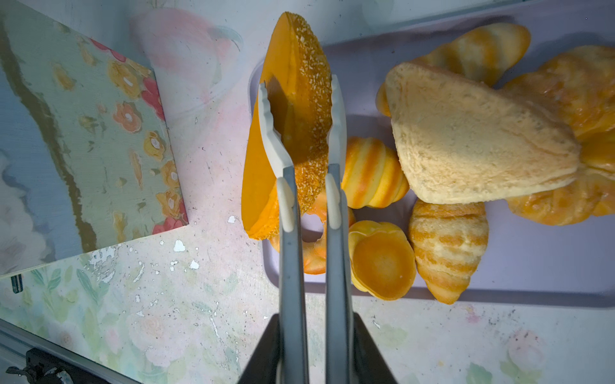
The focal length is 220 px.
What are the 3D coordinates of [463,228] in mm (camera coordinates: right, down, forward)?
(134, 23, 193)

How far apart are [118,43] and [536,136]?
491 millimetres

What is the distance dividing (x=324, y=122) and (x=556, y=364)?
34.5cm

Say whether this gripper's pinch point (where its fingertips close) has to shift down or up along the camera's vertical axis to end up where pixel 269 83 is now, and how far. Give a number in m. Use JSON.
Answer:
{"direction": "up", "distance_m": 0.129}

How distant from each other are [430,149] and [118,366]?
584 mm

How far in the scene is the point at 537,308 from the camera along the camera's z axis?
0.230 meters

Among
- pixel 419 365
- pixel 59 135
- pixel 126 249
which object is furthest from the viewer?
pixel 126 249

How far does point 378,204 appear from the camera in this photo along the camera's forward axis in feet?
0.708

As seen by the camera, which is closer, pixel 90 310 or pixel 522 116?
pixel 522 116

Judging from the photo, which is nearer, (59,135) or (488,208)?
(59,135)

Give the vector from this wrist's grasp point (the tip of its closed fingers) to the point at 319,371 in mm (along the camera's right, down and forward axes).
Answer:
(10, 167, 201)

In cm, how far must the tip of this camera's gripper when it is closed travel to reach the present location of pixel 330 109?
11.0

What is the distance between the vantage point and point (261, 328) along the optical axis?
310 millimetres

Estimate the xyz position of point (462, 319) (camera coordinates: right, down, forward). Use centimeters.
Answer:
(17.1, 12.6, 24.8)

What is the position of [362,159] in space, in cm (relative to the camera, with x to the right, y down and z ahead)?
(4.5, -3.5, 19.6)

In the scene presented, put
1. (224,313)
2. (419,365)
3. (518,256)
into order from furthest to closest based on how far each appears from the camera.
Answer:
(224,313) → (419,365) → (518,256)

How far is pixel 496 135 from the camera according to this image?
16.1 centimetres

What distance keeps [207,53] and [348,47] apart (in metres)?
0.184

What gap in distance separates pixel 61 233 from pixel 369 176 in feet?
0.880

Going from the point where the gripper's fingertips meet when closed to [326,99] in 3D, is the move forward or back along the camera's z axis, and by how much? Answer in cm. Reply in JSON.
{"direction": "forward", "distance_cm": 3.8}

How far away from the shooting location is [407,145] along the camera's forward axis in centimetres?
18.6

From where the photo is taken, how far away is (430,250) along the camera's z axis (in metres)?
0.210

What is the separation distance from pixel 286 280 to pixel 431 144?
0.535 feet

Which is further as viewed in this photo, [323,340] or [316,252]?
[323,340]

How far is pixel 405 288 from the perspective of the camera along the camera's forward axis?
21.6 cm

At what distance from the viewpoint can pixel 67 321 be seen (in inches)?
15.93

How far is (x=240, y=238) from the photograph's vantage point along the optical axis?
0.301 meters
